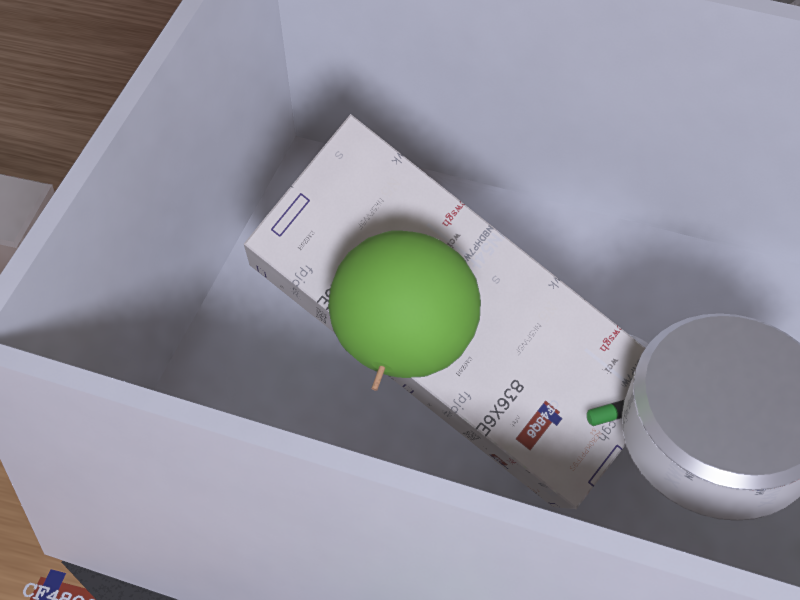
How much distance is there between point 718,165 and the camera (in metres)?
0.796

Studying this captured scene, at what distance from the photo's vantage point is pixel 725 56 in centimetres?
73.8

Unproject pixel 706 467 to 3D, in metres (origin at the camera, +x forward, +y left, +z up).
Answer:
(0.614, -0.122, -0.067)

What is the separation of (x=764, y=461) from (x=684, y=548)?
0.127m

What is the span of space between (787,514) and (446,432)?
0.558 ft

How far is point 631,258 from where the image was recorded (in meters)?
0.838

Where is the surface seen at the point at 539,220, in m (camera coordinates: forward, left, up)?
(0.857, -0.077, 0.044)

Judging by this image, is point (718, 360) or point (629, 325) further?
point (629, 325)

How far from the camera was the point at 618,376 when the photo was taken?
679 mm

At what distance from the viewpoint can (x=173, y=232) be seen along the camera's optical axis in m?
0.768

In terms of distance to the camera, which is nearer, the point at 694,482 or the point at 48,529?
the point at 694,482

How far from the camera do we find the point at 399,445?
2.533 ft

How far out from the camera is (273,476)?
1.947ft

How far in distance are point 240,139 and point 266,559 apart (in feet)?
0.843

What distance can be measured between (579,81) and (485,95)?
57 millimetres

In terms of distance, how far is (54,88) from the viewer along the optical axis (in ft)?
6.961

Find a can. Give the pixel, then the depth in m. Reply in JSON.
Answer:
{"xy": [718, 416], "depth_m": 0.627}

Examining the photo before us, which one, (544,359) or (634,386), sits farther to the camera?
(544,359)
